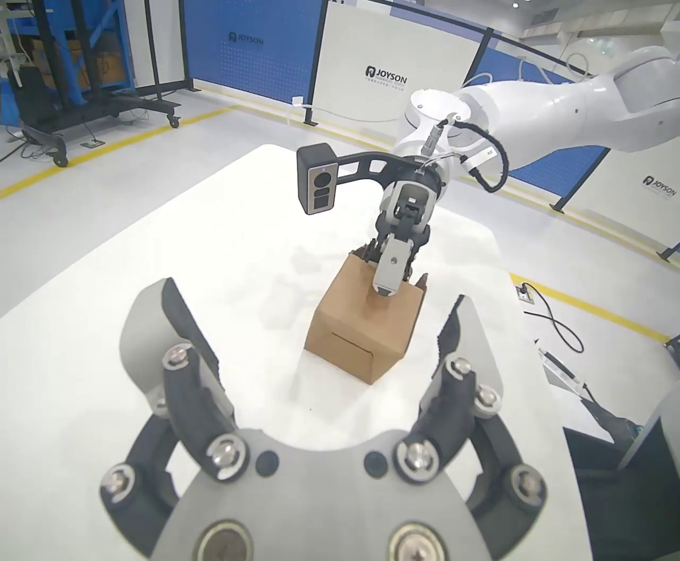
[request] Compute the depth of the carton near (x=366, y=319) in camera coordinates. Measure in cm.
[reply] 22.0 cm
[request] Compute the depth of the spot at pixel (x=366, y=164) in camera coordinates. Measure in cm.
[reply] 26.9 cm
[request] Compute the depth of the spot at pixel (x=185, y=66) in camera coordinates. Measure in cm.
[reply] 281.0 cm
